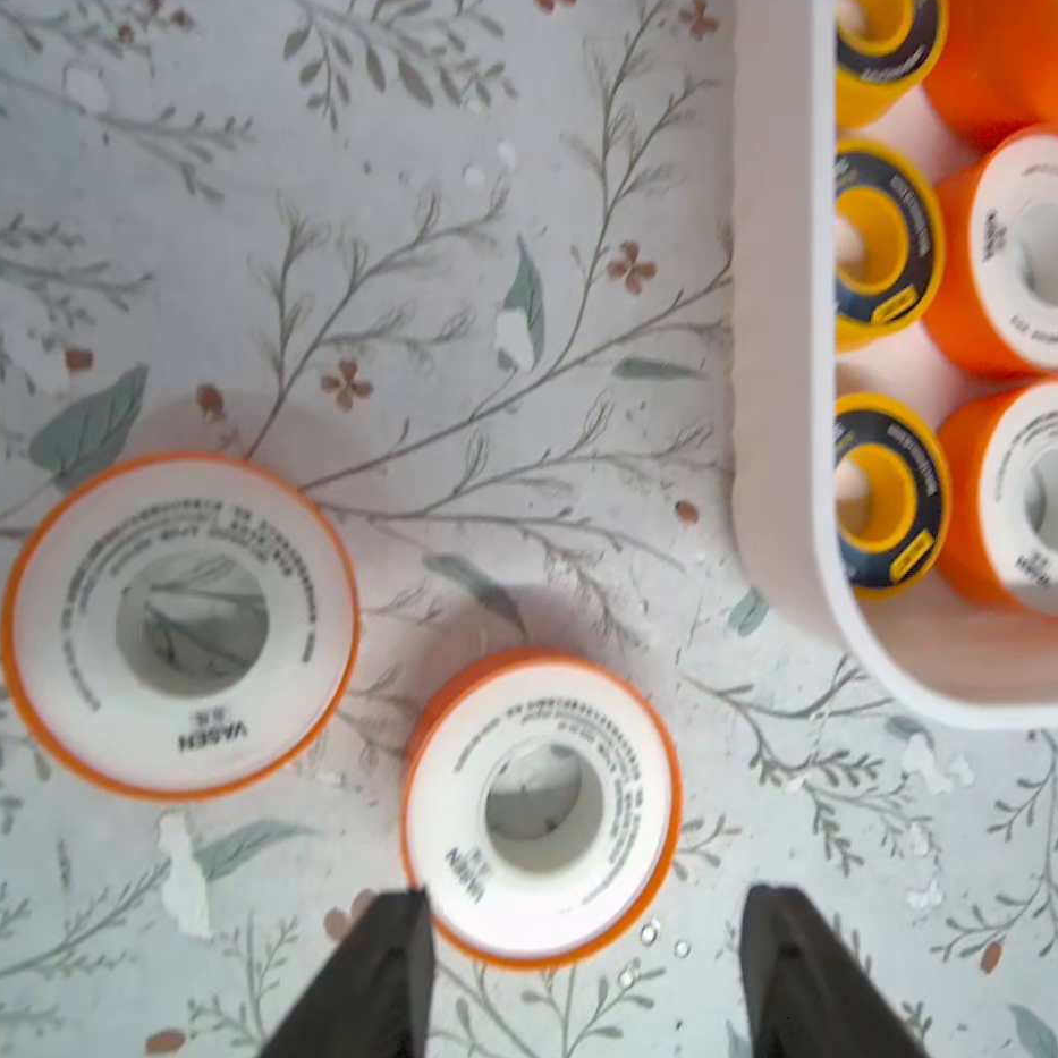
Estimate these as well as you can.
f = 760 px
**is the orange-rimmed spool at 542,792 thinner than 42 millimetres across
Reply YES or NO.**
NO

